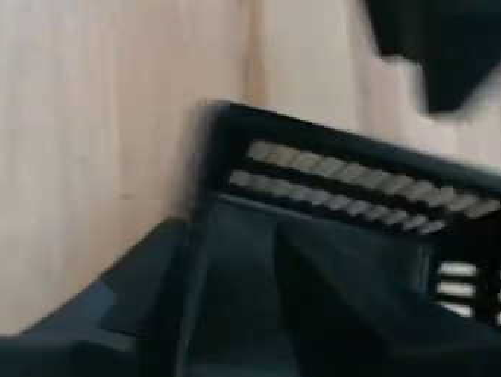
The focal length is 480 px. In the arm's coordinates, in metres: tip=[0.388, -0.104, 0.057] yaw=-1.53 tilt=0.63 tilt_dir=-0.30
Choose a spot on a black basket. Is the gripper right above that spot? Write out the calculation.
Black basket: at (500, 231)
Going straight down, the gripper lands at: (175, 256)
Gap right in the picture ≈ 0.085 m
Gap up in the picture ≈ 0.006 m
Picture right, in the arm's axes = (cos(yaw), sin(yaw)) = (cos(-1.53), sin(-1.53)) = (0.041, -0.999)
Picture up, in the arm's axes = (-sin(yaw), cos(yaw)) = (0.999, 0.041)
Move = gap right × picture right + gap up × picture up = 0.085 × (0.041, -0.999) + 0.006 × (0.999, 0.041) = (0.009, -0.085) m
Target = tip + move = (0.388, -0.104) + (0.009, -0.085) = (0.397, -0.189) m
Distance to move = √(0.009² + (-0.085)²) = 0.085 m
Lined up (within 0.02 m)? 0.085 ≥ 0.02, so no
